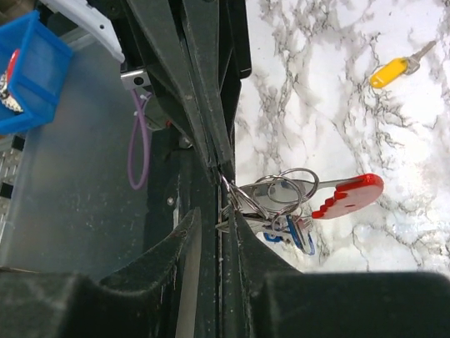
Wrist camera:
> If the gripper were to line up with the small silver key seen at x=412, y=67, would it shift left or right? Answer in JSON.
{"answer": "right"}
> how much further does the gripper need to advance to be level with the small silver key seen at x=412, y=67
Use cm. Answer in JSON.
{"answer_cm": 27.7}
